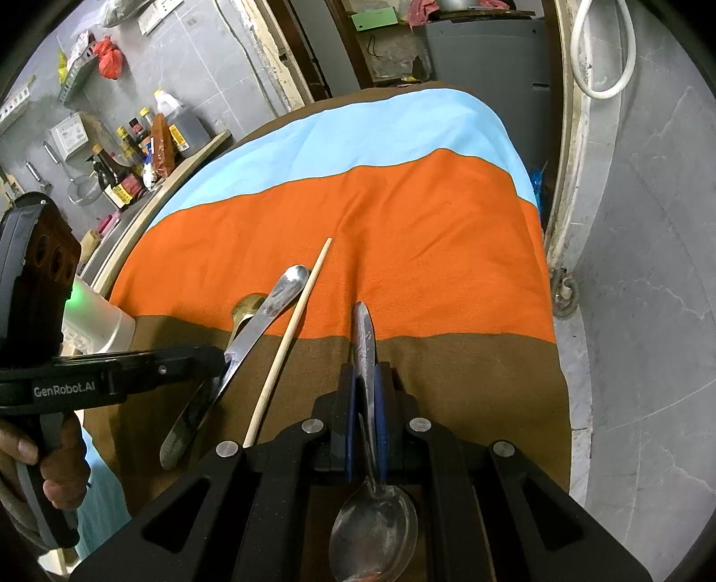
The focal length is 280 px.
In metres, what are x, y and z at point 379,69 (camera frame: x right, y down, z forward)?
(0.127, -1.499, 1.304)

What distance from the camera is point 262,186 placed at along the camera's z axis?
26.0cm

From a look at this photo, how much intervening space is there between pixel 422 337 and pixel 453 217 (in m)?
0.08

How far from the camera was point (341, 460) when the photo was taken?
0.07 meters

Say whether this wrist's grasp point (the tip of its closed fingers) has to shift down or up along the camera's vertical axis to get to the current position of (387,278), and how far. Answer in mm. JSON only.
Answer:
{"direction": "up", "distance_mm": 50}

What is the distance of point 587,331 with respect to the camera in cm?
70.1

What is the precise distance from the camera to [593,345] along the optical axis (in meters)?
0.65

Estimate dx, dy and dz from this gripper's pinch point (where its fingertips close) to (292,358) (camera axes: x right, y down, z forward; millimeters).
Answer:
(-37, -6, 12)

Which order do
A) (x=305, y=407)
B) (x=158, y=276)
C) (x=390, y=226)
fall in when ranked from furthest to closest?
1. (x=158, y=276)
2. (x=390, y=226)
3. (x=305, y=407)

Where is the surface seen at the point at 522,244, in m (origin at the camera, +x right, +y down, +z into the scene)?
(0.104, -0.037, 0.151)

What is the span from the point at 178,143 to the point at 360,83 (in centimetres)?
137.2

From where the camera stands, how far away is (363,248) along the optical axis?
0.17 metres

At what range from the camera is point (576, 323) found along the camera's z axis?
746mm

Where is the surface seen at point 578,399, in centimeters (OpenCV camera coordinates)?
(68.9, 30.6, 62.4)

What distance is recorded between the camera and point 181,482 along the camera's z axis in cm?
4.8

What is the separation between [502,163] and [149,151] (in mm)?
983

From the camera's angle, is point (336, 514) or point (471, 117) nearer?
point (336, 514)

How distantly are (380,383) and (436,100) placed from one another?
297 millimetres

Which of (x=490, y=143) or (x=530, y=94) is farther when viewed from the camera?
(x=530, y=94)

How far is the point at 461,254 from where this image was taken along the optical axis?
148mm

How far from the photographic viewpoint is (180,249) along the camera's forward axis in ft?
0.83

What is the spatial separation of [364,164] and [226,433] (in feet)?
0.74

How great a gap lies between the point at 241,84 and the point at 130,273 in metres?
0.57

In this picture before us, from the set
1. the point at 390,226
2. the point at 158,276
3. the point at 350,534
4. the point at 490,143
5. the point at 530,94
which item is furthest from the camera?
the point at 530,94

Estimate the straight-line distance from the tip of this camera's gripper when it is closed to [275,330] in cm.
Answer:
6.1

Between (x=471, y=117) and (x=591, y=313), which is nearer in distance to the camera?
(x=471, y=117)

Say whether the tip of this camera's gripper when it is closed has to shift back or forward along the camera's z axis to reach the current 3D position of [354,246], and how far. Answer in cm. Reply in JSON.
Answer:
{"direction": "forward", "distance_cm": 4.6}
